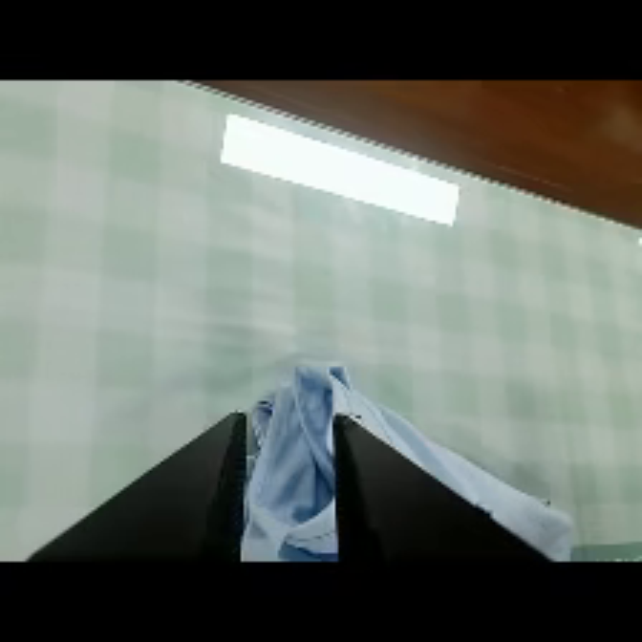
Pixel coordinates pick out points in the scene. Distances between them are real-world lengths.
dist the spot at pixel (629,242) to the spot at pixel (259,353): 53.9cm
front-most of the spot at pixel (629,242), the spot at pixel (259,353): the spot at pixel (259,353)
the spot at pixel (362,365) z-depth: 57.5cm
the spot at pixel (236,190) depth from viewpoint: 55.4cm
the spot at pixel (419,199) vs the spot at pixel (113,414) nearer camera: the spot at pixel (113,414)
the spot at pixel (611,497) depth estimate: 69.3cm
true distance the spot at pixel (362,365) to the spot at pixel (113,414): 21.4cm
